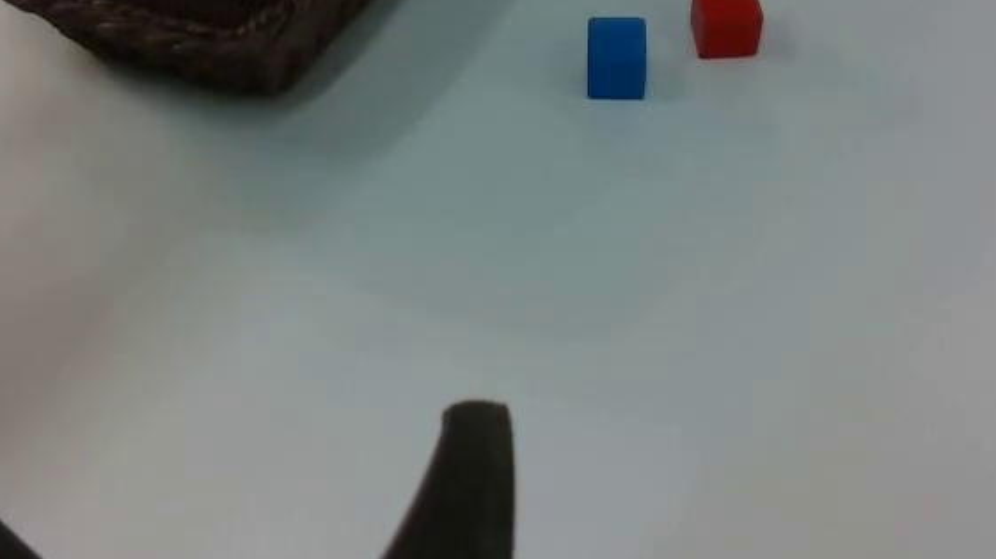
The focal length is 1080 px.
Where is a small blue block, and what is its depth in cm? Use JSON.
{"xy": [615, 38], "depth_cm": 52.5}
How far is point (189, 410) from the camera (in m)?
0.438
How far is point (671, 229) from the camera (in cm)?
48.2
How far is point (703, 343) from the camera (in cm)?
44.3
